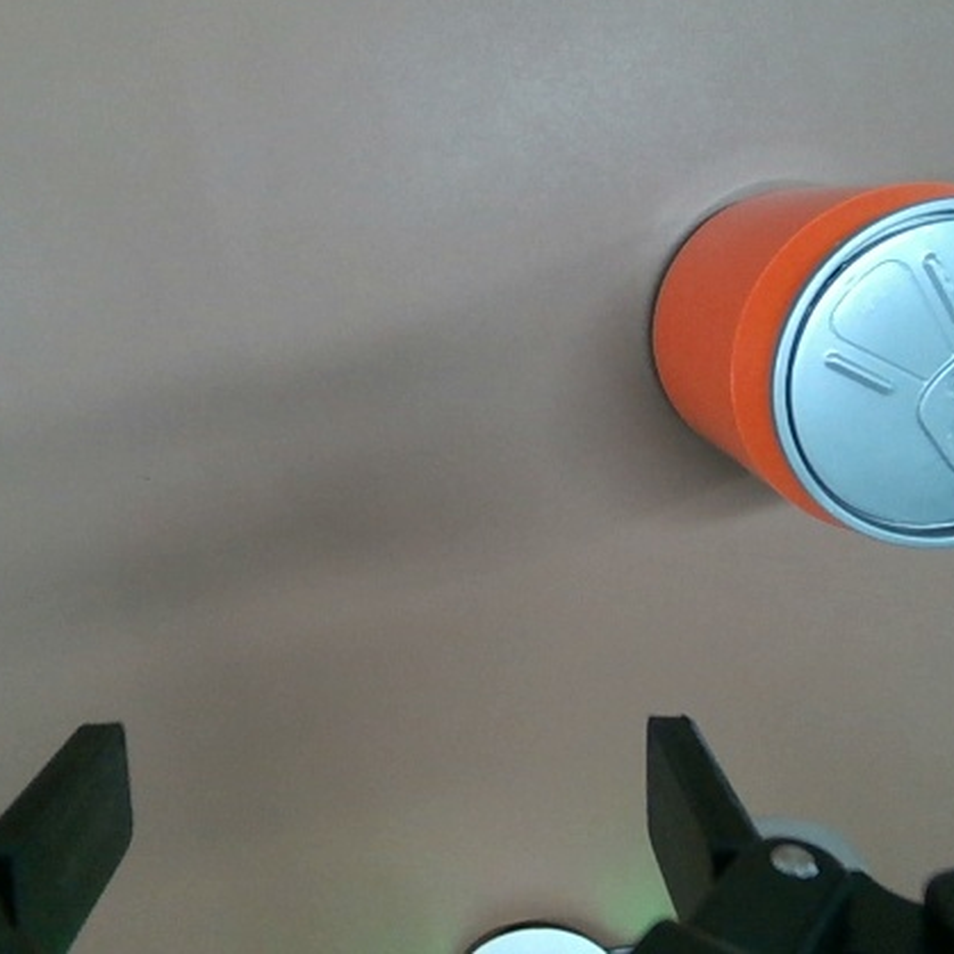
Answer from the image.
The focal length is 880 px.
Figure out the distance from the fingertips to the orange can at [905, 351]. Roughly is fine. roughly 34cm
